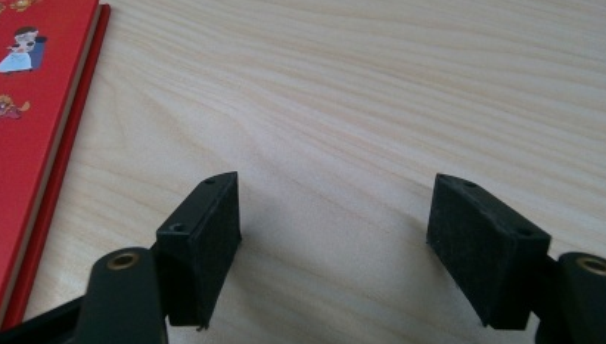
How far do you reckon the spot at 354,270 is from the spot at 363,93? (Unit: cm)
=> 7.6 cm
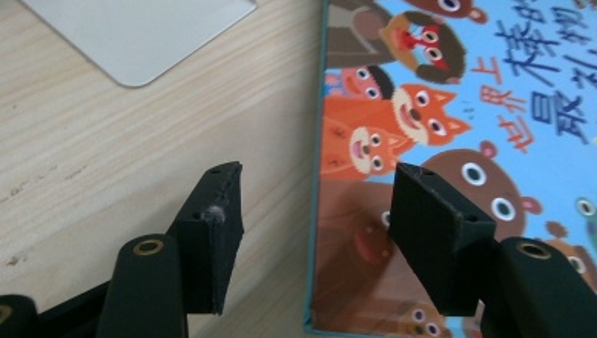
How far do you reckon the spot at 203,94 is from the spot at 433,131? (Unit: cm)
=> 10.1 cm
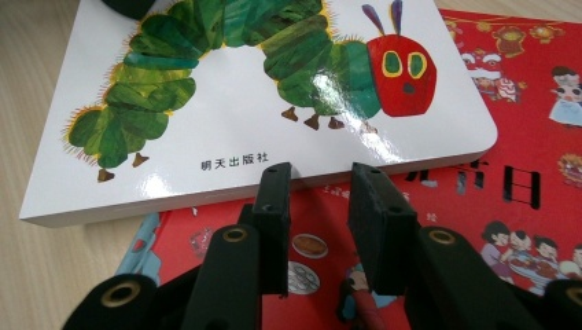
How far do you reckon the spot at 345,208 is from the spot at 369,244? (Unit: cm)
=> 3.7 cm
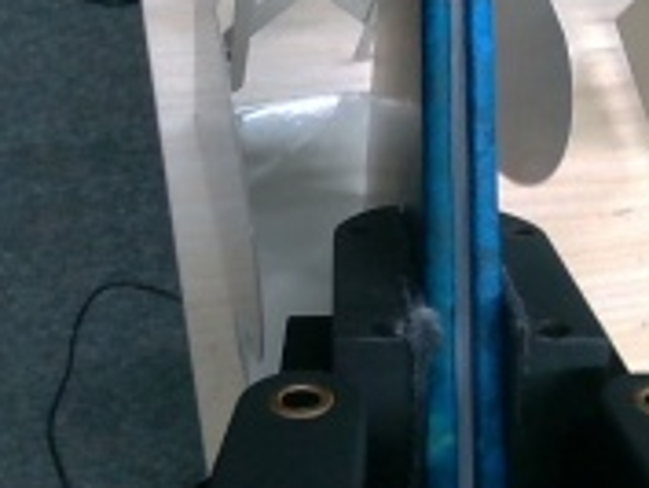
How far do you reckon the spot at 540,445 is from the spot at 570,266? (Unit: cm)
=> 33.3 cm
